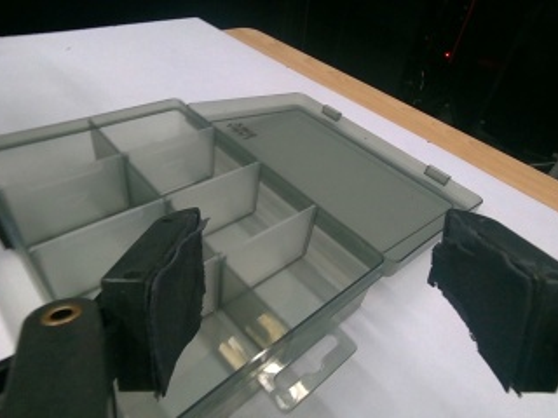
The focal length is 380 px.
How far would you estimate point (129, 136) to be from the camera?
0.267 meters

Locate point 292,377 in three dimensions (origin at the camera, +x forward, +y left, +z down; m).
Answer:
(0.143, -0.005, 0.064)

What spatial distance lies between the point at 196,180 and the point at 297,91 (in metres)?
0.199

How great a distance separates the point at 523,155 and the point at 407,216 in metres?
1.772

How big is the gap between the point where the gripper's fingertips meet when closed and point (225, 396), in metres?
0.066

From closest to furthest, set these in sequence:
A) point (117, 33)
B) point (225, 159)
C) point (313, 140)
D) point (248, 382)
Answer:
point (248, 382), point (225, 159), point (313, 140), point (117, 33)

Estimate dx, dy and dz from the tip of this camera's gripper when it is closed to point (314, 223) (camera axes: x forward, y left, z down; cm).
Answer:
(10.0, -0.8, 0.2)

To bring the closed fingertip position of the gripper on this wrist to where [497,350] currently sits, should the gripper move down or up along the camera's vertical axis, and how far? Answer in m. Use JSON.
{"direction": "down", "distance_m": 0.022}

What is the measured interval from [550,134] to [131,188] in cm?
185.9

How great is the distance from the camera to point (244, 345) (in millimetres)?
186

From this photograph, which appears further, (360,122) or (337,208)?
(360,122)

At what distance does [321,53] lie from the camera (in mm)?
1522

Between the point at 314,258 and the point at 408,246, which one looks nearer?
the point at 314,258

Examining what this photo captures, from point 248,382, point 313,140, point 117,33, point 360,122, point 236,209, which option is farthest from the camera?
point 117,33

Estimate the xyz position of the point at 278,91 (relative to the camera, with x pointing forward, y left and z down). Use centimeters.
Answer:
(41.2, 0.1, -12.8)

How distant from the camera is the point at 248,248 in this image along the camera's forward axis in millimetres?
183

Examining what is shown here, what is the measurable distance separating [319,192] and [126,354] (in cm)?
22.8

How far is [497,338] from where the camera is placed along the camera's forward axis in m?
0.076

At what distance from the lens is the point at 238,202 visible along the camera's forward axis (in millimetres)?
240

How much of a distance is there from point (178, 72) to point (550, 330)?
0.423 m

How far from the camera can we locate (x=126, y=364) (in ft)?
0.223

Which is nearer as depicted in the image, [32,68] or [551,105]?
[32,68]

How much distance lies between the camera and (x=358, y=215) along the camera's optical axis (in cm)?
27.1

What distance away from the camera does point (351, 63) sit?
1.503 metres

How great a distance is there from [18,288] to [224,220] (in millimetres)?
113

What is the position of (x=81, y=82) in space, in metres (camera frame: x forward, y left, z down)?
(0.371, 0.192, -0.123)

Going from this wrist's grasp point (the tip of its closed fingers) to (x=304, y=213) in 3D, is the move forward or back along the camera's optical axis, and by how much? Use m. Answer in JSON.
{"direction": "forward", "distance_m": 0.089}
